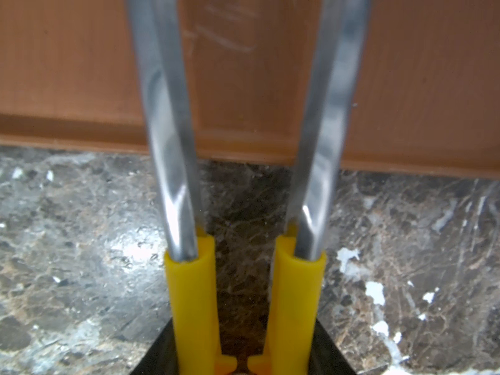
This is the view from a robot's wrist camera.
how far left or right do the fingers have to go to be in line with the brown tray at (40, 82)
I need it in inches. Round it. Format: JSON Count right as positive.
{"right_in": -3}
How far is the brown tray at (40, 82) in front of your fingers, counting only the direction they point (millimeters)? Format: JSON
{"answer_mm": 17}
